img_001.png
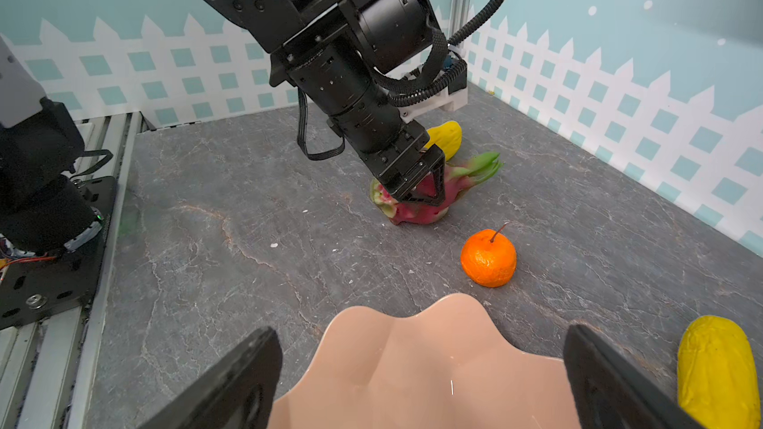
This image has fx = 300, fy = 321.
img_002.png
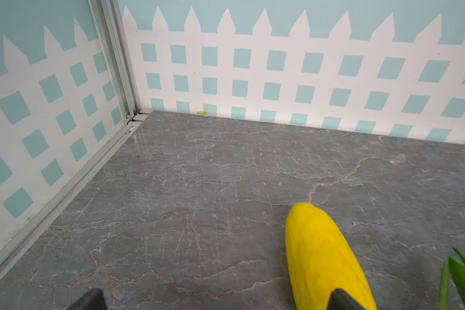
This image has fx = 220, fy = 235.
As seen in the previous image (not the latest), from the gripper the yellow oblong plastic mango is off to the right.
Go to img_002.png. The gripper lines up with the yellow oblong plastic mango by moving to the right.
